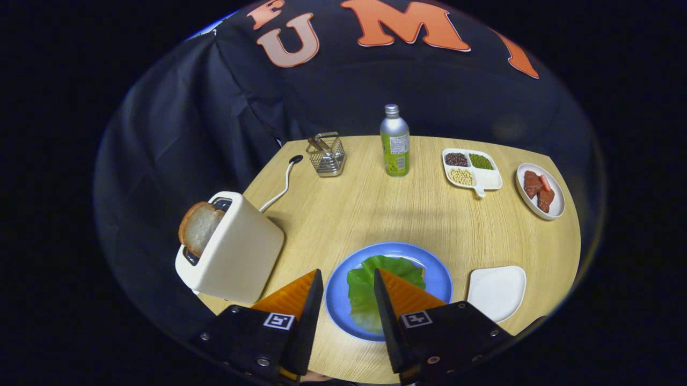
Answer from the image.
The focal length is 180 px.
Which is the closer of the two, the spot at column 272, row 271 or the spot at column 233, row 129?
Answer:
spot at column 272, row 271
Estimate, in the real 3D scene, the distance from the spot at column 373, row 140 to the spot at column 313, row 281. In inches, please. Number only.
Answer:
22.8
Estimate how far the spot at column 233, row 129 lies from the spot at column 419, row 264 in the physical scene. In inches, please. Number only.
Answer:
41.6
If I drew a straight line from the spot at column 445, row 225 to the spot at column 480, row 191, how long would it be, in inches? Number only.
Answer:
5.1
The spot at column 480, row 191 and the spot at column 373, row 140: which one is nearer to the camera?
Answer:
spot at column 480, row 191
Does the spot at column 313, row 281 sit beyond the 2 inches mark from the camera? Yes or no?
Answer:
yes
